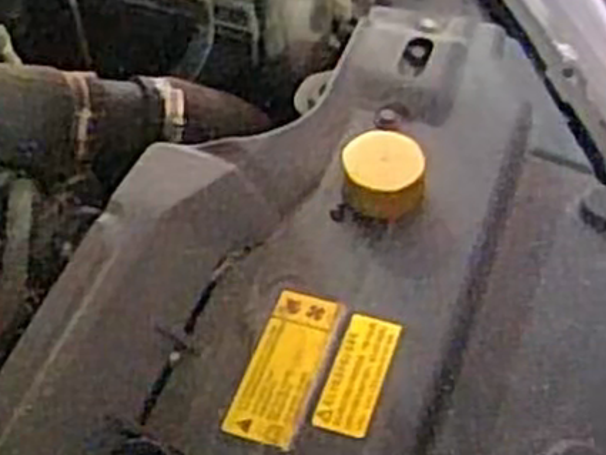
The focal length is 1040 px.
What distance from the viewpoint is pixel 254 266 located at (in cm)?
56.6

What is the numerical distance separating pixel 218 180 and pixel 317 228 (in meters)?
0.06

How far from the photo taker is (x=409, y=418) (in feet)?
1.70

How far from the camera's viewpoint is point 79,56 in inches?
33.22

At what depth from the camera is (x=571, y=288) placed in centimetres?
58.6

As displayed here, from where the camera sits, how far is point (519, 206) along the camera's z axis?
61.5 cm

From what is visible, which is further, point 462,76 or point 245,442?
point 462,76

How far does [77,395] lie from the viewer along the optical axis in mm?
501

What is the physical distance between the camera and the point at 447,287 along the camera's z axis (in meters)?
0.56

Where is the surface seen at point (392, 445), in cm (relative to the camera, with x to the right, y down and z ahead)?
(4.3, 10.5, 50.6)

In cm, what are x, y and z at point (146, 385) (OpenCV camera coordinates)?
(-7.7, 7.8, 51.3)

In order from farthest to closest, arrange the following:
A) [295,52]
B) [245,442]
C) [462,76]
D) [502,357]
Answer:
1. [295,52]
2. [462,76]
3. [502,357]
4. [245,442]

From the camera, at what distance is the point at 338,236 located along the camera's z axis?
58.1cm

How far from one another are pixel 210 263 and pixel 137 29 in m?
0.31

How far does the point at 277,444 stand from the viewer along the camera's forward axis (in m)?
0.50

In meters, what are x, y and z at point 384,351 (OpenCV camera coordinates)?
(0.041, 0.063, 0.531)

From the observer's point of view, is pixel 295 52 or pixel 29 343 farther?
pixel 295 52

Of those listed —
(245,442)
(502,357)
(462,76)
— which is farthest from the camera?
(462,76)

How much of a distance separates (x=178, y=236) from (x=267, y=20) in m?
0.27

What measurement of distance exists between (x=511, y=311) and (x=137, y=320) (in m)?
0.20

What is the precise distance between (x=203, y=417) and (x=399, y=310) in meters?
0.12

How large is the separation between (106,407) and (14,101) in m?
0.27

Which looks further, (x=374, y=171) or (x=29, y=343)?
(x=374, y=171)
